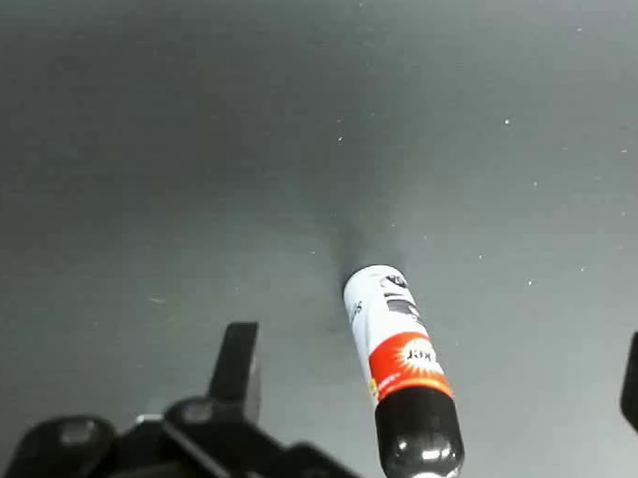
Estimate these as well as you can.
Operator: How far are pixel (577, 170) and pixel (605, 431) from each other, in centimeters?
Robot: About 32.0 centimeters apart.
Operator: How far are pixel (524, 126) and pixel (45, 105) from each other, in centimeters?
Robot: About 33.0 centimeters apart.
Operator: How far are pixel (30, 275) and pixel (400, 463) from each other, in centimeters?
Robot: About 30.6 centimeters apart.
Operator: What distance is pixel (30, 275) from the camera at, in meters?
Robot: About 0.510 meters.
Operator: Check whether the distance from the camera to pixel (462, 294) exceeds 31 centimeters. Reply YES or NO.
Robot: YES
